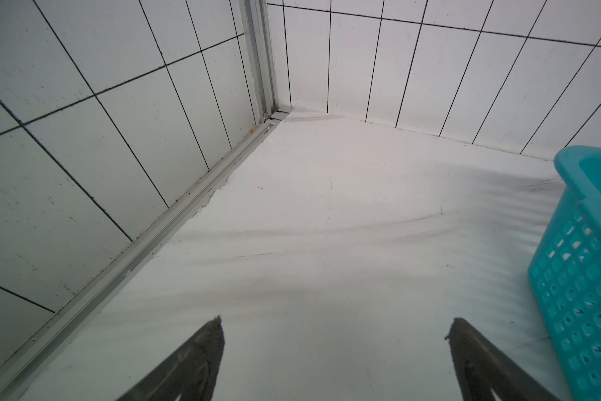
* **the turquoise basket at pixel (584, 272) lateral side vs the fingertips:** right
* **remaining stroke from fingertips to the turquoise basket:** 4.6 centimetres
